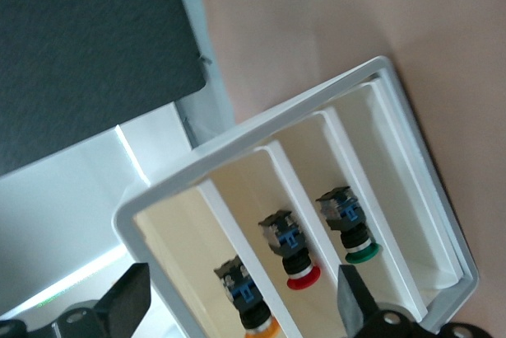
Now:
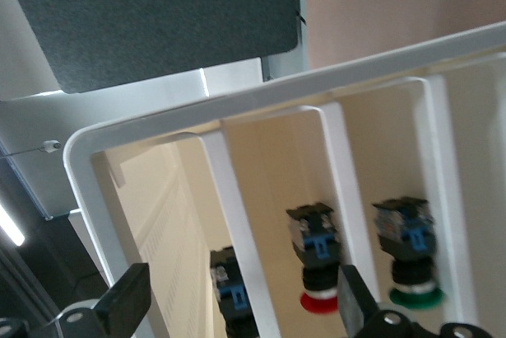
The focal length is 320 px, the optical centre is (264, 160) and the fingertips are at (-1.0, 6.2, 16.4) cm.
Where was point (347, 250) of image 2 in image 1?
[309, 234]
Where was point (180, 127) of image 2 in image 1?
[184, 183]
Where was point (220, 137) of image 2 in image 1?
[210, 182]
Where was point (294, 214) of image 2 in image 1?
[266, 223]
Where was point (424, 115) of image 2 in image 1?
[329, 133]
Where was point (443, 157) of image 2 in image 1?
[349, 156]
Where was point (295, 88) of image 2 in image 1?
[249, 139]
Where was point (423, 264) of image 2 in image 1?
[359, 229]
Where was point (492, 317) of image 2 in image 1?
[409, 248]
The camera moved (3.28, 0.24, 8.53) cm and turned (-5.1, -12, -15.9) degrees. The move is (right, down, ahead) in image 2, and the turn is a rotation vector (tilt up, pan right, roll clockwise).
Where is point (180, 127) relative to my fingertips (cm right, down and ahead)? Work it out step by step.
In image 1: (184, 183)
Lens distortion: small
Without the rotation = (184, 183) rotated by (5.1, 12, 15.9) degrees = (253, 141)
Shift in x = 253 − 180 = 73 px
Pixels from centre = 253 − 264 = -11 px
Depth = (focal length × move right − pixels from centre × move ahead) ÷ shift = (320 × 3.28 − (-11) × 8.53) ÷ 73 = (1049.6 − (-93.83)) ÷ 73 = 1143.43 ÷ 73 = 15.7 cm
Right of the camera = (x − centre x) × depth ÷ focal length = (180 − 264) × 15.7 ÷ 320 = -4.1 cm
Down from the camera = (y − centre y) × depth ÷ focal length = (127 − 160) × 15.7 ÷ 320 = -1.6 cm
From the fingertips = (right, down, depth) − fingertips = (-4.1, -1.6, 15.7) − (-1.0, 6.2, 16.4) = (-3.1, -7.8, -0.7) cm
Would closing now pinch that exact spot? no
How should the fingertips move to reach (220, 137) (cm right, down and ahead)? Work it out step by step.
In image 1: (210, 182)
Lens distortion: small
Without the rotation = (210, 182) rotated by (5.1, 12, 15.9) degrees = (277, 147)
Shift in x = 277 − 220 = 57 px
Pixels from centre = 277 − 264 = 13 px
Depth = (focal length × move right − pixels from centre × move ahead) ÷ shift = (320 × 3.28 − 13 × 8.53) ÷ 57 = (1049.6 − 110.89) ÷ 57 = 938.71 ÷ 57 = 16.5 cm
Right of the camera = (x − centre x) × depth ÷ focal length = (220 − 264) × 16.5 ÷ 320 = -2.3 cm
Down from the camera = (y − centre y) × depth ÷ focal length = (137 − 160) × 16.5 ÷ 320 = -1.2 cm
From the fingertips = (right, down, depth) − fingertips = (-2.3, -1.2, 16.5) − (-1.0, 6.2, 16.4) = (-1.3, -7.4, 0.1) cm
Would closing now pinch that exact spot? no
